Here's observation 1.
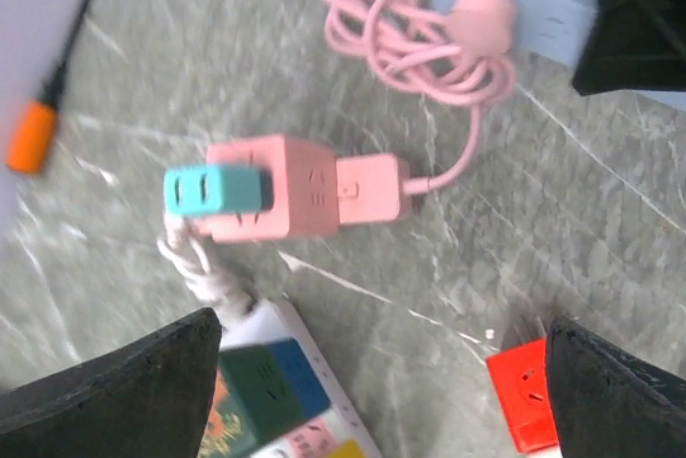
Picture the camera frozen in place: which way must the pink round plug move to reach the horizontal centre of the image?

Left

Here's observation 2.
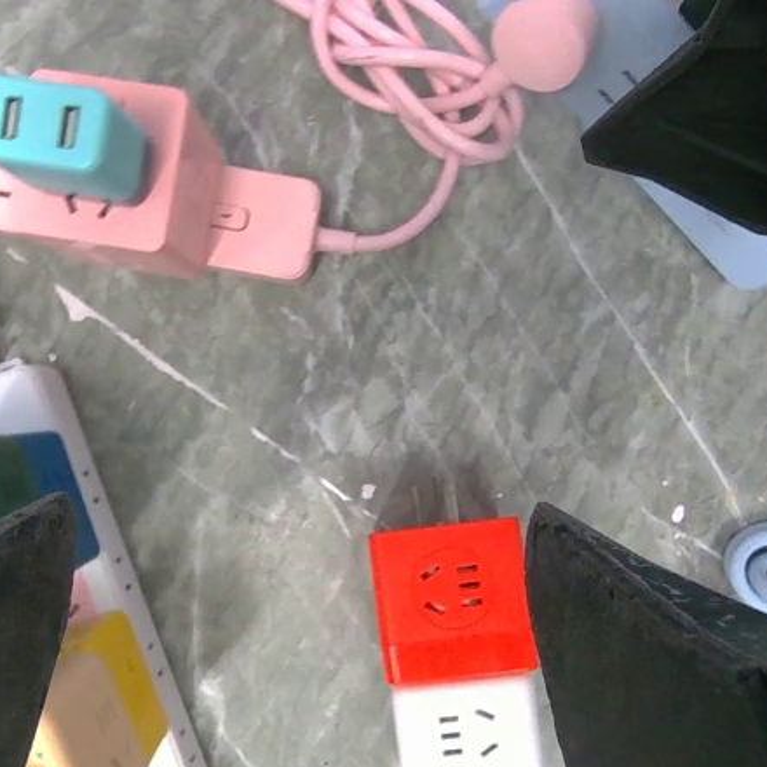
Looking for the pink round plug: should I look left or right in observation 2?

Right

